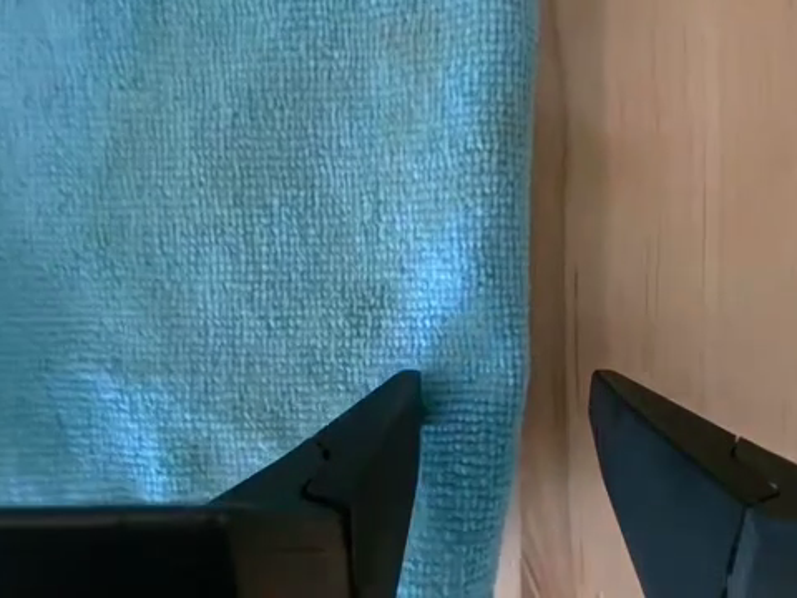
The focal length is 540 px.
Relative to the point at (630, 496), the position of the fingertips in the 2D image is higher.
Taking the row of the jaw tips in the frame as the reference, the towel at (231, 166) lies above it.
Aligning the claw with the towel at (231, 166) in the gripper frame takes 5.9 cm to the left and 4.4 cm up.
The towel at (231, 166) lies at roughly 11.1 cm from the camera.
